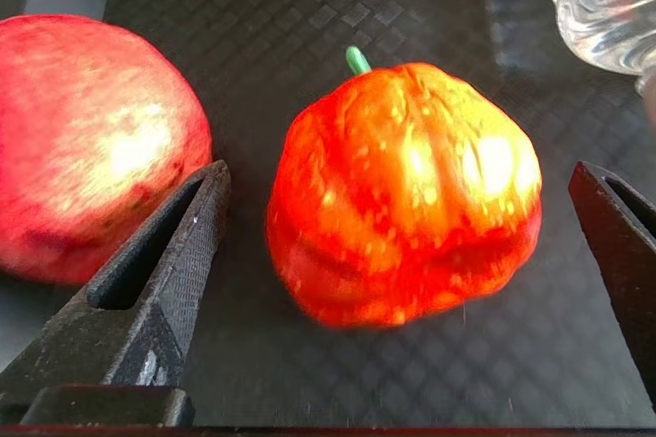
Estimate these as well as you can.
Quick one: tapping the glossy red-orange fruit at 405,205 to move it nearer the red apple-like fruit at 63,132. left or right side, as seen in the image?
right
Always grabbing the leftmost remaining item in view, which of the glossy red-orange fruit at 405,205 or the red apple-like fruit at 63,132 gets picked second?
the glossy red-orange fruit
